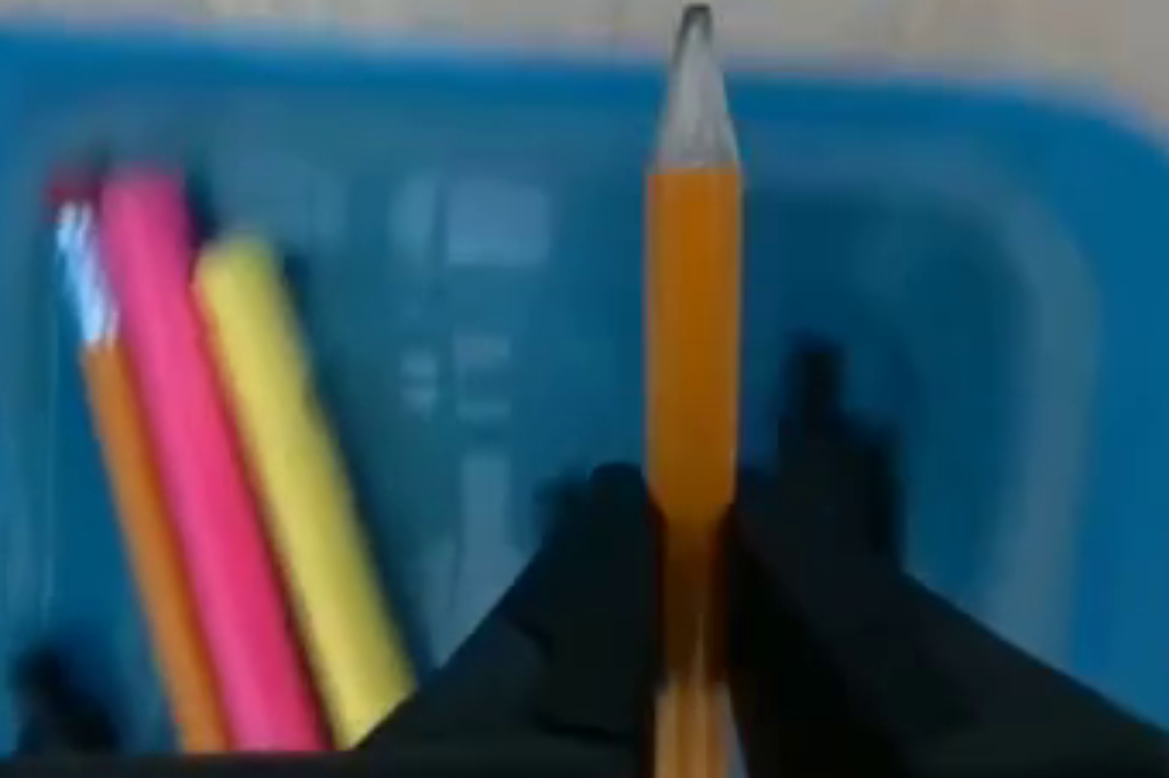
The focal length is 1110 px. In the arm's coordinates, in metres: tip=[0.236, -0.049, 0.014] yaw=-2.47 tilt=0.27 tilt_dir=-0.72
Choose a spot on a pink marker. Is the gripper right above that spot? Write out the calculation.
Pink marker: pixel (197, 454)
Going straight down, the gripper lands at: (664, 464)
Error right in the image ≈ -0.051 m
Error up in the image ≈ 0.002 m
Image right, in the arm's axes = (cos(yaw), sin(yaw)) = (cos(-2.47), sin(-2.47)) = (-0.783, -0.622)
Image up, in the arm's axes = (-sin(yaw), cos(yaw)) = (0.622, -0.783)
Move = error right * image right + error up * image up = -0.051 * (-0.783, -0.622) + 0.002 * (0.622, -0.783) = (0.041, 0.030) m
New position = tip + move = (0.236, -0.049) + (0.041, 0.030) = (0.277, -0.019) m
Length of the move = sqrt(0.041^2 + 0.030^2) = 0.051 m
Lined up (within 0.02 m)? 0.051 >= 0.02, so no
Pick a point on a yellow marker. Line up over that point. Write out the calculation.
Yellow marker: pixel (296, 471)
Going straight down, the gripper lands at: (664, 464)
Error right in the image ≈ -0.041 m
Error up in the image ≈ 0.000 m
Image right, in the arm's axes = (cos(yaw), sin(yaw)) = (cos(-2.47), sin(-2.47)) = (-0.783, -0.622)
Image up, in the arm's axes = (-sin(yaw), cos(yaw)) = (0.622, -0.783)
Move = error right * image right + error up * image up = -0.041 * (-0.783, -0.622) + 0.000 * (0.622, -0.783) = (0.032, 0.026) m
New position = tip + move = (0.236, -0.049) + (0.032, 0.026) = (0.268, -0.023) m
Length of the move = sqrt(0.032^2 + 0.026^2) = 0.041 m
Lined up before the move (within 0.02 m)? 0.041 >= 0.02, so no
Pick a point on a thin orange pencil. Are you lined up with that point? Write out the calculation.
Thin orange pencil: pixel (694, 299)
Going straight down, the gripper lands at: (664, 464)
Error right in the image ≈ 0.001 m
Error up in the image ≈ 0.021 m
Image right, in the arm's axes = (cos(yaw), sin(yaw)) = (cos(-2.47), sin(-2.47)) = (-0.783, -0.622)
Image up, in the arm's axes = (-sin(yaw), cos(yaw)) = (0.622, -0.783)
Move = error right * image right + error up * image up = 0.001 * (-0.783, -0.622) + 0.021 * (0.622, -0.783) = (0.012, -0.017) m
New position = tip + move = (0.236, -0.049) + (0.012, -0.017) = (0.248, -0.066) m
Length of the move = sqrt(0.012^2 + (-0.017)^2) = 0.021 m
Lined up (within 0.02 m)? 0.021 >= 0.02, so no
